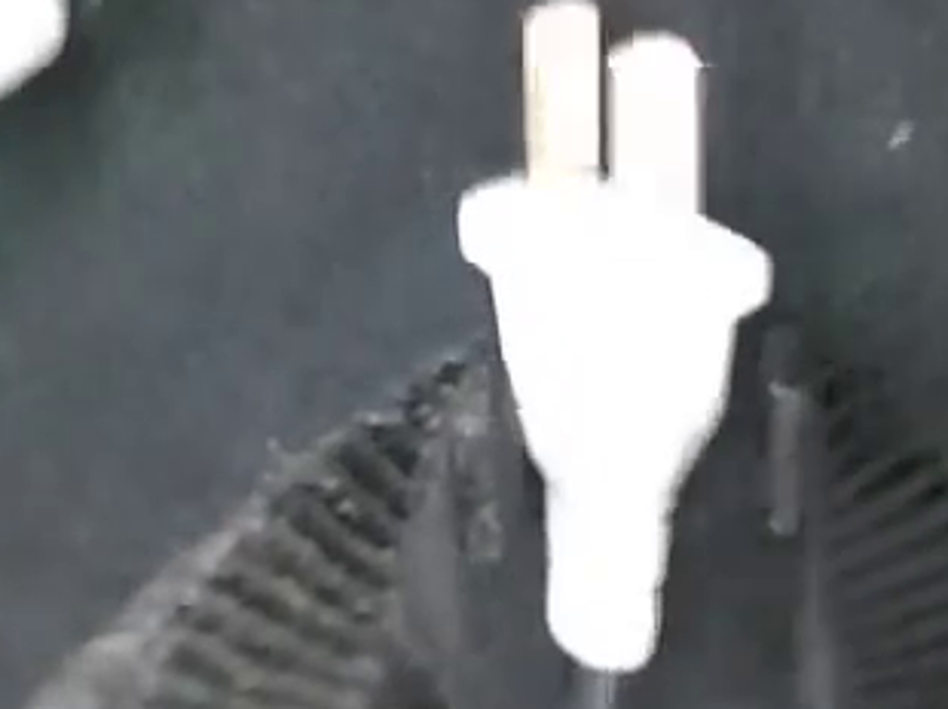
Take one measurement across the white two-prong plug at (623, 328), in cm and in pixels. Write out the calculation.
Real size ≈ 2.2 cm
Edge pixels: (502, 356), (764, 296)
Size in the image = √((764 - 502)² + (356 - 296)²) = 269 px
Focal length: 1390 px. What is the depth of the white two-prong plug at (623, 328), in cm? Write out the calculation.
Distance = focal length · real size / size in the image = 1390 · 2.2 / 269 = 11.4 cm
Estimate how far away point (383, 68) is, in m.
0.110
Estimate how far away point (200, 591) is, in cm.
9.3
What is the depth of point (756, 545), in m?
0.125
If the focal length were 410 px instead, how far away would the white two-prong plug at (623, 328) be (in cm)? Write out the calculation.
Distance = focal length · real size / size in the image = 410 · 2.2 / 269 = 3.4 cm
